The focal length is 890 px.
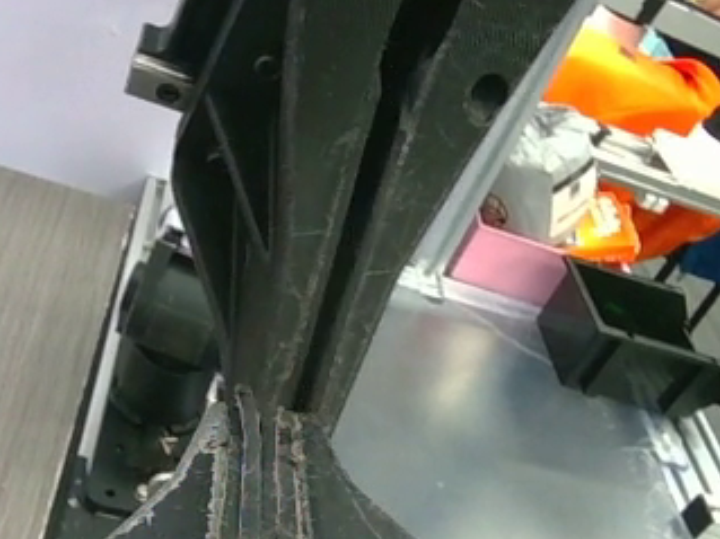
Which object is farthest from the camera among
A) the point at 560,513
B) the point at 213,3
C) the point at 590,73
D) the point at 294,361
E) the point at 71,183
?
the point at 590,73

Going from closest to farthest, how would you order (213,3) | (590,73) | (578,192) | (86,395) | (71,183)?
(213,3) → (86,395) → (71,183) → (578,192) → (590,73)

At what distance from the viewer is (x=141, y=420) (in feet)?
1.898

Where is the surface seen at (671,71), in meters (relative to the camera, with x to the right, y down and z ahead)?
(0.516, -0.329, 1.542)

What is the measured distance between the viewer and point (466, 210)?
34.52 inches

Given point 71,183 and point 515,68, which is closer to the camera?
point 515,68

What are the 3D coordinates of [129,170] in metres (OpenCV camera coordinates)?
(-0.216, -0.093, 0.820)

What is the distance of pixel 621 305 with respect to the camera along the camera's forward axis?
0.913m

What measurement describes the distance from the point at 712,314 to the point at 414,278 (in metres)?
2.493

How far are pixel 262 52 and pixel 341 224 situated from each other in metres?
0.038

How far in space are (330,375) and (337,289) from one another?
1.7 cm

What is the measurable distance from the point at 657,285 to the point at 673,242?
0.601m

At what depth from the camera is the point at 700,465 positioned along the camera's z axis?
0.830 metres

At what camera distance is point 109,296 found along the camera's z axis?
0.693 m

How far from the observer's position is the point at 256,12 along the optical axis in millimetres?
171

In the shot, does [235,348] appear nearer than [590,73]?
Yes

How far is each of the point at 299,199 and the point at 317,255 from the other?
0.011 metres

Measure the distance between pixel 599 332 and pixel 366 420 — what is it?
240 millimetres

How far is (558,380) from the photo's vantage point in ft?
2.798

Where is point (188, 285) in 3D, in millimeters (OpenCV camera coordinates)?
(-101, 9, 516)

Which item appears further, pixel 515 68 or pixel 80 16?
pixel 80 16

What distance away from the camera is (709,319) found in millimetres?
3065

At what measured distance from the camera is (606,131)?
1.419 m
